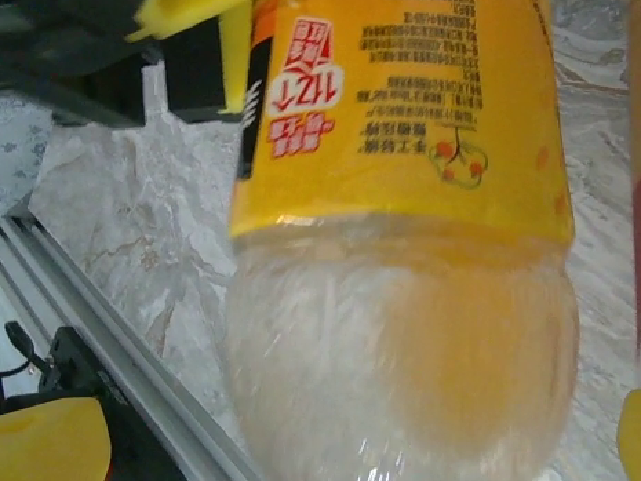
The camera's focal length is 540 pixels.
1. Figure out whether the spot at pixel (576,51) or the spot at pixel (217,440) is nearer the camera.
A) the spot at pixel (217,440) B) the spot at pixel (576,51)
B
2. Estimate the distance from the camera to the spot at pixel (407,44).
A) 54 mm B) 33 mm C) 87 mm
C
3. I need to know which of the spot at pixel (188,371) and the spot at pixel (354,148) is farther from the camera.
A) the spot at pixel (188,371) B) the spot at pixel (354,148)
A
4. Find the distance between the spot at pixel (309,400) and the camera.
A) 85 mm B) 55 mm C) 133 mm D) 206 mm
A
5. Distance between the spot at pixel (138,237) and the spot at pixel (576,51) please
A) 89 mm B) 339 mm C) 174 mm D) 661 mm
B
